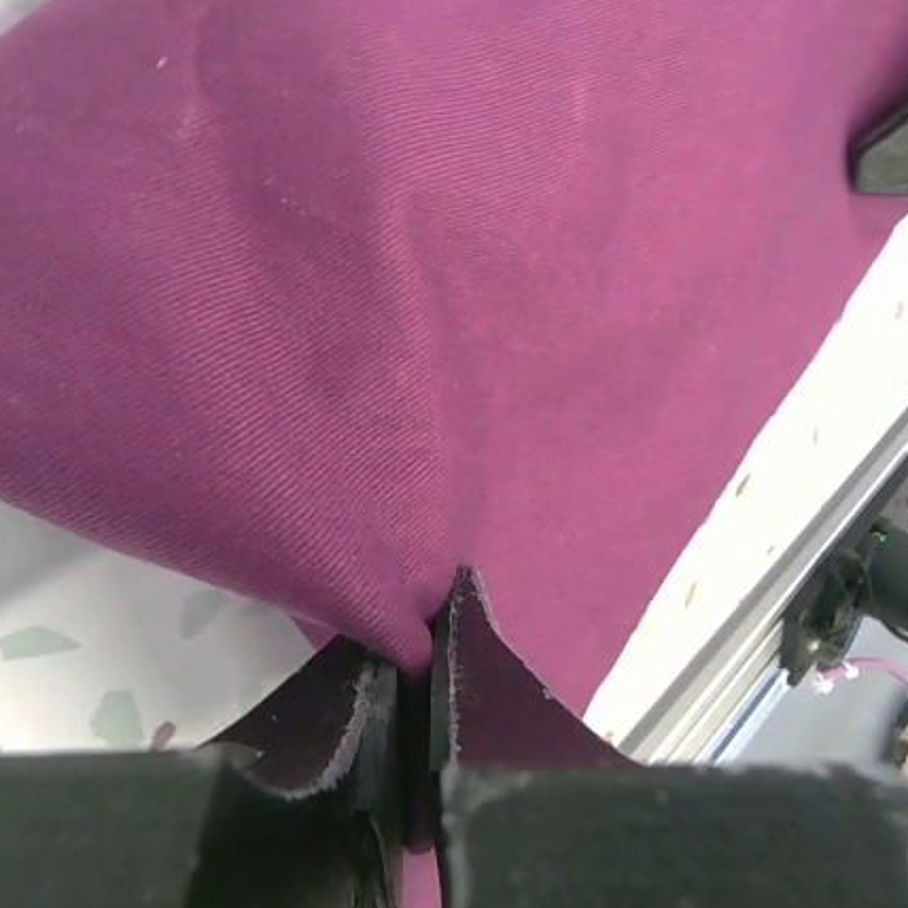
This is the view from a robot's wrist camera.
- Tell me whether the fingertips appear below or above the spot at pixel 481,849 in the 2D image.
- above
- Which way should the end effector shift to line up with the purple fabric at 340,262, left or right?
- left
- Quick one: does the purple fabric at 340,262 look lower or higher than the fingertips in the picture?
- higher
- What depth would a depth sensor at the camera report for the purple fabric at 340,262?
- 124 millimeters
